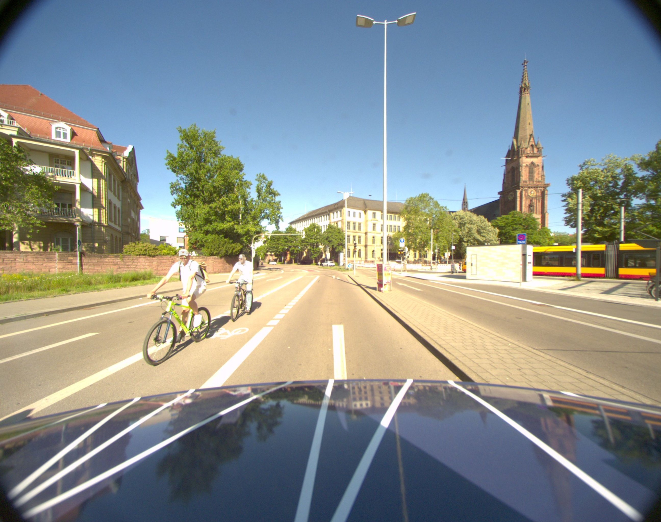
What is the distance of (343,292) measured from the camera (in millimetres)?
12334

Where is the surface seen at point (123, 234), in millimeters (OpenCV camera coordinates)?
(-34952, -4839, 38875)

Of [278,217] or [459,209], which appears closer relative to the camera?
[278,217]

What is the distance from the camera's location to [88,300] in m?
10.3

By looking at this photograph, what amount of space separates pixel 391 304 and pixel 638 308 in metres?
8.83

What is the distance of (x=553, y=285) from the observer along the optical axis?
53.5ft

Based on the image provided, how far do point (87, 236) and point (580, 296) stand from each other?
151ft

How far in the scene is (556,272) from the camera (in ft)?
77.4

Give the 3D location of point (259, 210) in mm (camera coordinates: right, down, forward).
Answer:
(-10784, -7884, 34559)

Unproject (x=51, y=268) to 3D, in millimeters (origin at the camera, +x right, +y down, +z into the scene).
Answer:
(-22614, 364, 18710)

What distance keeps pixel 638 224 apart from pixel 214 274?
6107 cm

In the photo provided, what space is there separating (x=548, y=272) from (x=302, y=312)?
2826cm

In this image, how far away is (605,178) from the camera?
39218mm

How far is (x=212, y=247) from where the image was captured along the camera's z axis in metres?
29.7

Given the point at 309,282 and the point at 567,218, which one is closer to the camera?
the point at 309,282

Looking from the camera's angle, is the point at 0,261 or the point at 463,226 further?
the point at 463,226

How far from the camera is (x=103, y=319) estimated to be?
295 inches

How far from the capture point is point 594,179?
4307cm

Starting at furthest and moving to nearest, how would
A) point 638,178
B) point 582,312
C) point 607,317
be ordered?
point 638,178
point 582,312
point 607,317

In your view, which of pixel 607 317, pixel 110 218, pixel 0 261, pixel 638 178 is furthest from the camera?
pixel 638 178

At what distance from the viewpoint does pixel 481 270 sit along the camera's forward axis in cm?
1878

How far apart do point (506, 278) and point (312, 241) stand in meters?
62.6

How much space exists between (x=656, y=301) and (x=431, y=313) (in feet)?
35.3
